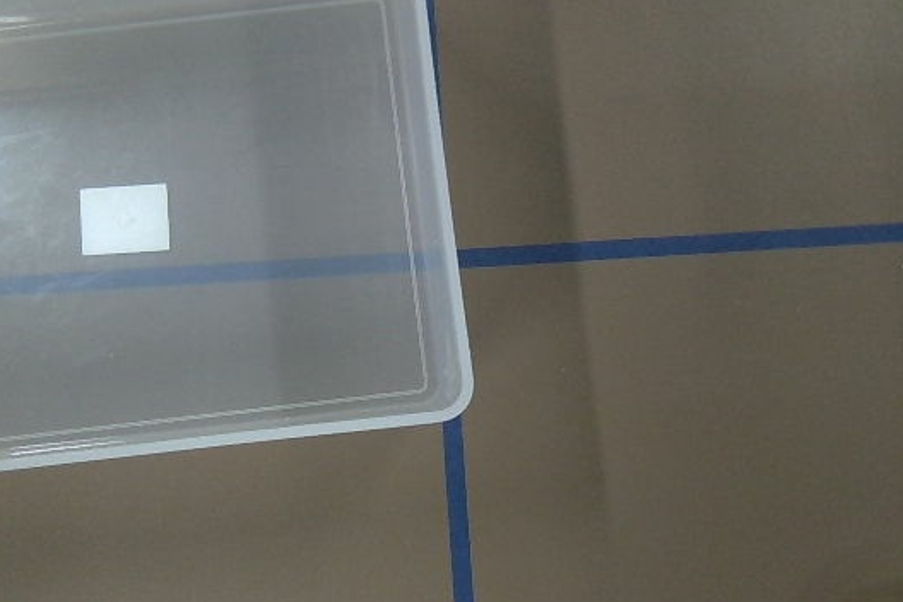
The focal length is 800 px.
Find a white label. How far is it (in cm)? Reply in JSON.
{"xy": [125, 218], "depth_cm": 41.1}
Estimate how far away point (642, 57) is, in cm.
41.9
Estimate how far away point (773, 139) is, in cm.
41.8
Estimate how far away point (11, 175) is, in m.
0.412
